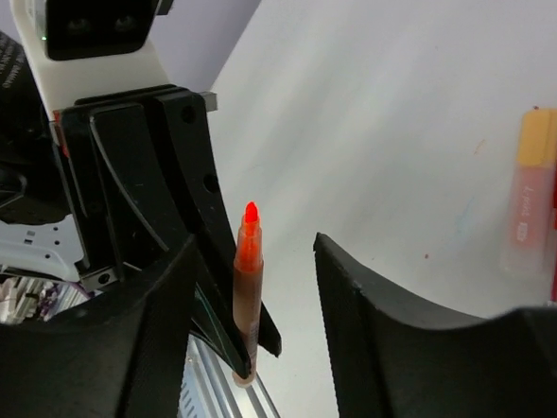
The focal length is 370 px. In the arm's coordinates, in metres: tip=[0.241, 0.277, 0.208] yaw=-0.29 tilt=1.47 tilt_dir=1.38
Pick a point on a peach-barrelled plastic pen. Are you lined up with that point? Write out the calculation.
Peach-barrelled plastic pen: at (249, 254)
Where the gripper would land if lowered vertically: (454, 319)
Error right in the picture ≈ 0.014 m (measured parallel to the ground, though from here the point appears left of the landing spot)
Error up in the picture ≈ -0.013 m (measured parallel to the ground, though from here the point appears above the landing spot)
Picture right, in the arm's axes = (cos(yaw), sin(yaw)) = (cos(-0.29), sin(-0.29)) = (0.958, -0.286)
Picture up, in the arm's axes = (-sin(yaw), cos(yaw)) = (0.286, 0.958)
Move = error right × picture right + error up × picture up = 0.014 × (0.958, -0.286) + (-0.013) × (0.286, 0.958) = (0.010, -0.016) m
Target = tip + move = (0.241, 0.277) + (0.010, -0.016) = (0.251, 0.261) m
Distance to move = √(0.010² + (-0.016)²) = 0.019 m
Lined up (within 0.02 m)? 0.019 < 0.02, so yes
